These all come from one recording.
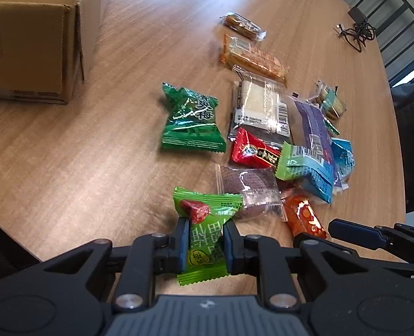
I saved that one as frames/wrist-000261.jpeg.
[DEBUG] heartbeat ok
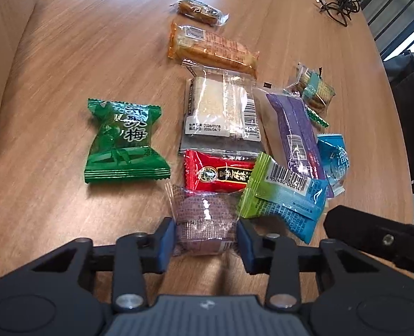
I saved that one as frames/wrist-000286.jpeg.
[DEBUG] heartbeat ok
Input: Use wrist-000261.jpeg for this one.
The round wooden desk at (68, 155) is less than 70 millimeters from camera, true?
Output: nope
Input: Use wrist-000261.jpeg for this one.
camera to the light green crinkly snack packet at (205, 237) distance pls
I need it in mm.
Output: 147 millimeters
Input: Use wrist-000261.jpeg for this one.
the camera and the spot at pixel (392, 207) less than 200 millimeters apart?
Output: nope
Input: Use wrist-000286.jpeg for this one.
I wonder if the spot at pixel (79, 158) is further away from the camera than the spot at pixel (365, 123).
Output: nope
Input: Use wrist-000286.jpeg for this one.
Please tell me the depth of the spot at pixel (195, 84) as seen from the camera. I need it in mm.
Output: 212 millimeters
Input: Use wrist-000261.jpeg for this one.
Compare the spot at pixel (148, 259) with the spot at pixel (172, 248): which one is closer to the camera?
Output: the spot at pixel (148, 259)
